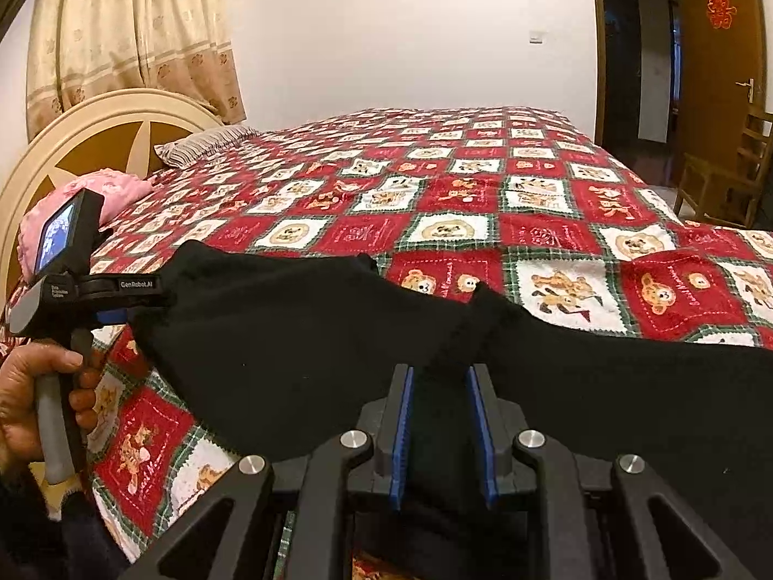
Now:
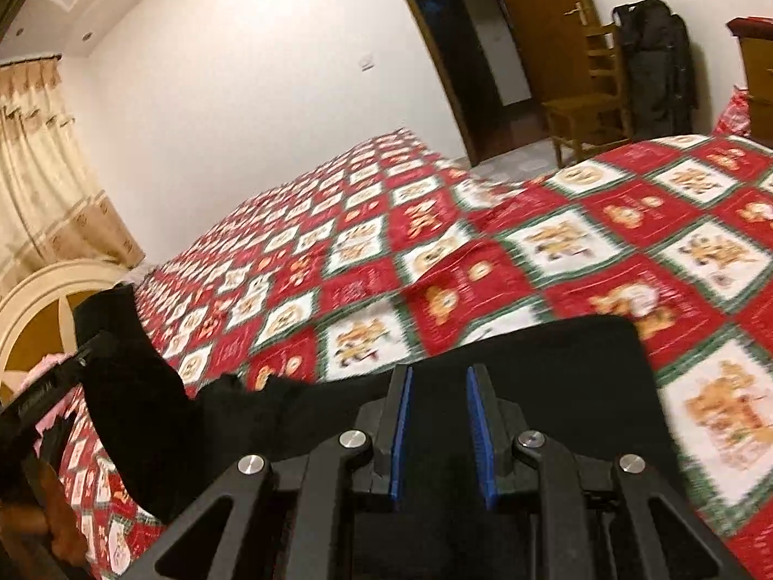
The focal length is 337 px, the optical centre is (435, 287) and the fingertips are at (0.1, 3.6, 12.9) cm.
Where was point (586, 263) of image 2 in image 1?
out of view
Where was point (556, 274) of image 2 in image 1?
[760, 317]
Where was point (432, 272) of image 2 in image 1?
[650, 259]
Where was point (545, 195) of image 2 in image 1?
[738, 243]
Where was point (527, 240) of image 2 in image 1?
[736, 276]
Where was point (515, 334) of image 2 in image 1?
[755, 352]
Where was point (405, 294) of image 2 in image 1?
[621, 268]
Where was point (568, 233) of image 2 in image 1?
[763, 287]
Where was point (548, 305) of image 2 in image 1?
[761, 342]
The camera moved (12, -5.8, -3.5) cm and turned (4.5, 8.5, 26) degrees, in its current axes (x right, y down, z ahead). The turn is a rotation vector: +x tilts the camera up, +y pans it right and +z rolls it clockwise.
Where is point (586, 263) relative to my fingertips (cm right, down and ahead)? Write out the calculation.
In image 1: out of view, so can't triangulate
Estimated depth ≈ 23.6 cm
Right of the camera ≈ 11.4 cm
Down from the camera ≈ -1.9 cm
Offset = (right, down, depth) - fingertips = (11.4, -1.9, 23.6) - (0.1, 3.6, 12.9) = (11.3, -5.5, 10.7) cm
If I closed now, would that point be between the fingertips? no
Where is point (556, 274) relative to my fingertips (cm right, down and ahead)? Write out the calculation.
In image 1: (760, 317)
Lens distortion: too large to triangulate
Estimated depth ≈ 23.3 cm
Right of the camera ≈ 8.7 cm
Down from the camera ≈ -1.0 cm
Offset = (right, down, depth) - fingertips = (8.7, -1.0, 23.3) - (0.1, 3.6, 12.9) = (8.6, -4.6, 10.4) cm
If I closed now, would that point be between the fingertips? no
